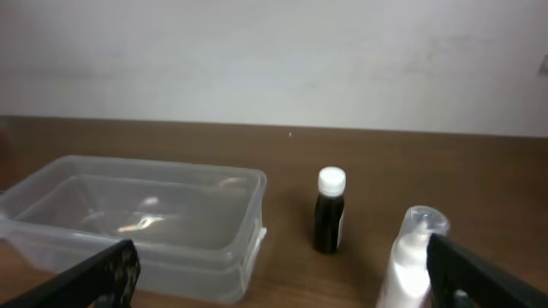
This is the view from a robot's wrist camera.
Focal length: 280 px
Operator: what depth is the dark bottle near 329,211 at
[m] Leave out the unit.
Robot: 0.319
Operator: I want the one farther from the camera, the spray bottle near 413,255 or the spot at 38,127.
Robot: spot at 38,127
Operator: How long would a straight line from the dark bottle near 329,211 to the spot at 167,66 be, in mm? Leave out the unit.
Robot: 542
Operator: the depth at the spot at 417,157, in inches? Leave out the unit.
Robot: 20.7
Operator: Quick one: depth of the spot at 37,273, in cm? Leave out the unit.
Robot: 35.4
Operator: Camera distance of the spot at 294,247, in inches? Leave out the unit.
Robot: 14.3
